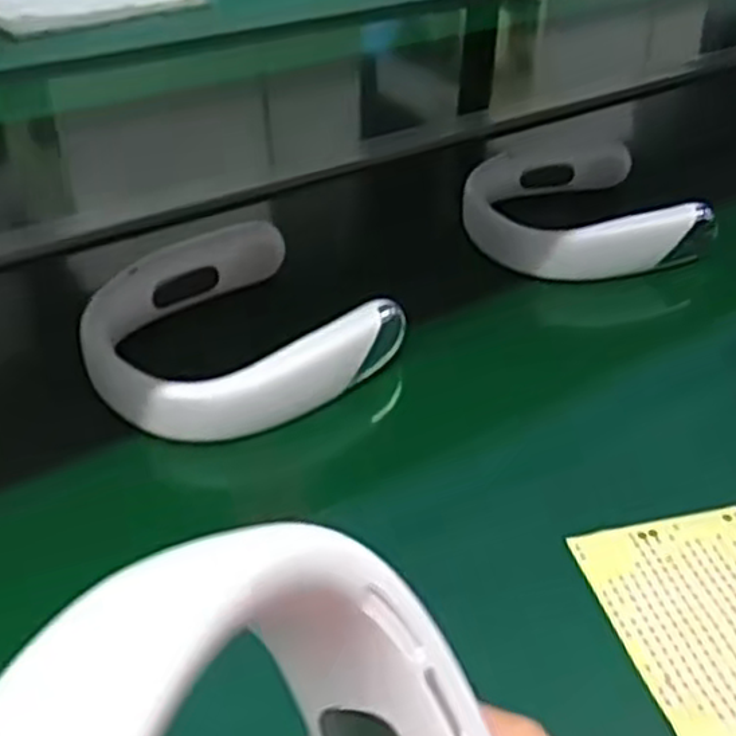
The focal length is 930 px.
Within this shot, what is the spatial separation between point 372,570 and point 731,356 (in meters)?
0.51

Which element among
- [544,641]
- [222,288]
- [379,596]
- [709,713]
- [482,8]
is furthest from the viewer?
[482,8]

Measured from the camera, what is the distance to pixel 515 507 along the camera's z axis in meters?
0.90

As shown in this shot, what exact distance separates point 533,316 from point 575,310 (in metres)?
0.04

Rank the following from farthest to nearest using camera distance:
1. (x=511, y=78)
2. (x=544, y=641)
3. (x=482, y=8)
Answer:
(x=511, y=78)
(x=482, y=8)
(x=544, y=641)

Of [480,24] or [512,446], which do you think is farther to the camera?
[480,24]

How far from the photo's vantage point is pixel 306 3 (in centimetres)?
144.4

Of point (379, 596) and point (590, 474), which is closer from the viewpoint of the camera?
point (379, 596)

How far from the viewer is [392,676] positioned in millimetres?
250

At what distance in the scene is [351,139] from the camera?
1.89 m

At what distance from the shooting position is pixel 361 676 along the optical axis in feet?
0.82

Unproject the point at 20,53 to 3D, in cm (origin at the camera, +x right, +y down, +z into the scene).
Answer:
(-46.1, -41.9, 124.0)

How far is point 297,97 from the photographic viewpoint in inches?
72.11

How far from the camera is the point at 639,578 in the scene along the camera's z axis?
1.704 ft

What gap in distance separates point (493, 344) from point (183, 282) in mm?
313

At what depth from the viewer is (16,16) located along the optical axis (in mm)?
1265

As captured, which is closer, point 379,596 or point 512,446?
point 379,596

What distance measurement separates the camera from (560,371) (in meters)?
0.84

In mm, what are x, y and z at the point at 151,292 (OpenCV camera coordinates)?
(-166, -59, 719)

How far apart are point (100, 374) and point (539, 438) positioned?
1.361ft

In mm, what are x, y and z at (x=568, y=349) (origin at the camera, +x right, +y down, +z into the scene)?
(181, -16, 827)

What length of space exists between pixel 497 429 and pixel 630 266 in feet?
0.69

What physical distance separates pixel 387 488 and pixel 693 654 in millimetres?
543
